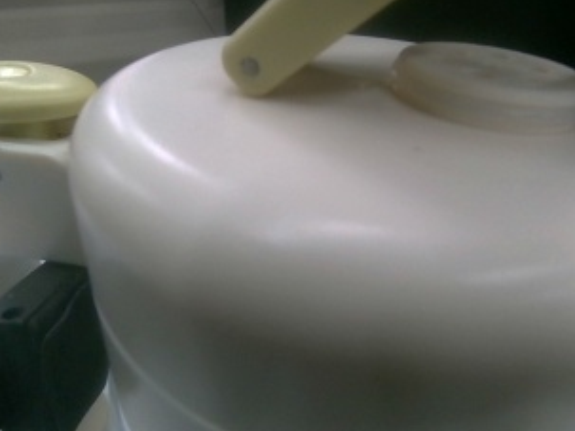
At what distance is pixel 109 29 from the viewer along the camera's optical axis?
1225 mm

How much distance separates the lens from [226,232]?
4.5cm

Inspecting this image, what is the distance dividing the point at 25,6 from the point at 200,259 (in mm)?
1379

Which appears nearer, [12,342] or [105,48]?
[12,342]

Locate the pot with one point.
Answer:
[372, 224]

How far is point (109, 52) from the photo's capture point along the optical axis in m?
1.254

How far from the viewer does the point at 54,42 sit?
1164 mm

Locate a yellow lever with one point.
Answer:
[296, 25]

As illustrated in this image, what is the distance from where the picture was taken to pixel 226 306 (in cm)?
4.5

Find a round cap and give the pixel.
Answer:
[490, 82]

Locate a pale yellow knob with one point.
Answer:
(12,90)

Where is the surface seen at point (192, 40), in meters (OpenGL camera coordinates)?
(-0.322, 0.592, -1.389)

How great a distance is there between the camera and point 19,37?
1.113m

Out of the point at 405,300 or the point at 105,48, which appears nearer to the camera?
the point at 405,300

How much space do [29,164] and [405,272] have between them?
0.203 ft

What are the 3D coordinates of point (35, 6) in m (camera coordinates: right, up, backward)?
(-0.688, 0.569, -1.103)

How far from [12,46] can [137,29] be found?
0.349 m

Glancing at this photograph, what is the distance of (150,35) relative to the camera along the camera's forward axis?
1299 millimetres

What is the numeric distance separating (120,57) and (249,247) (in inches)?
56.31

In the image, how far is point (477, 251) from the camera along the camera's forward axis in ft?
0.144
